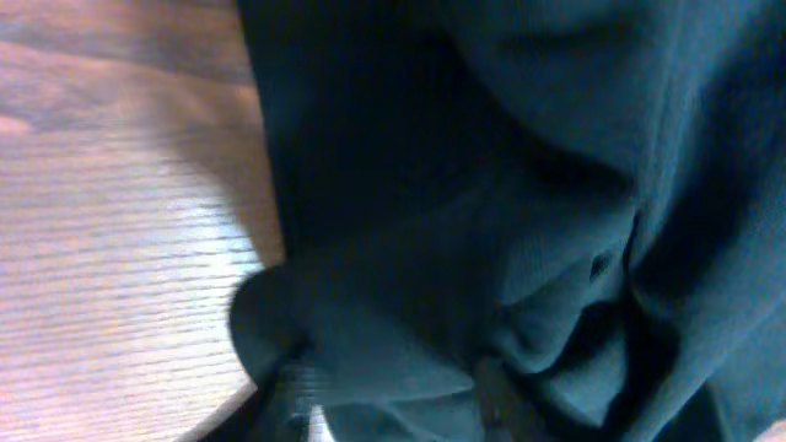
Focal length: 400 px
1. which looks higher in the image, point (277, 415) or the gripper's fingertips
the gripper's fingertips
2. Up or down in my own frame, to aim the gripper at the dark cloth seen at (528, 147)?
up
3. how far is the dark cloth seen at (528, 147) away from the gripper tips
roughly 7.2 cm
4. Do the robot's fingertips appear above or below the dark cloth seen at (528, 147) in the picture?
below
